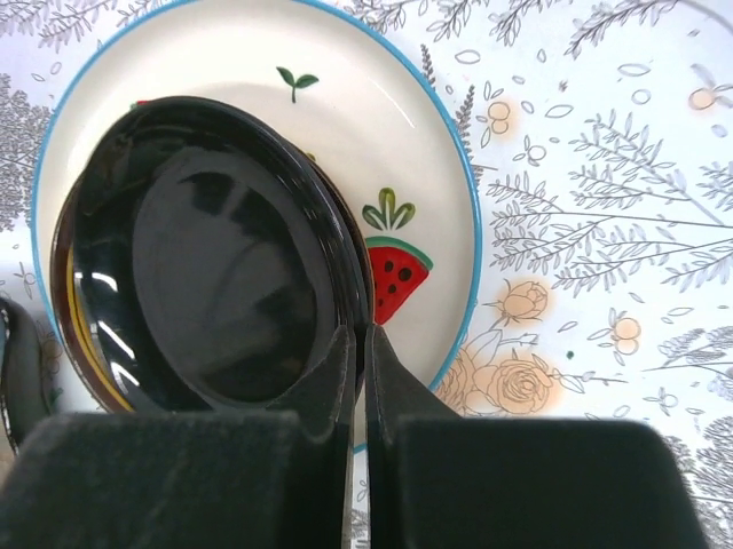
What's the camera's distance to pixel column 188, row 183? Reply in plain English.
Answer: As far as I can tell, pixel column 188, row 183 is 171 millimeters from the camera.
what is distance of pixel column 646, row 47 to the camera
Reply in plain English.
Answer: Along the camera's viewing axis, pixel column 646, row 47 is 179 millimeters out.
Guess how far pixel column 715, row 361 is from the lens. Reply in plain English.
Answer: The camera sees pixel column 715, row 361 at a depth of 188 millimeters.
Tell me the distance from the viewpoint to pixel column 155, row 373. Reply in plain English.
Answer: The range from the camera to pixel column 155, row 373 is 190 millimeters.
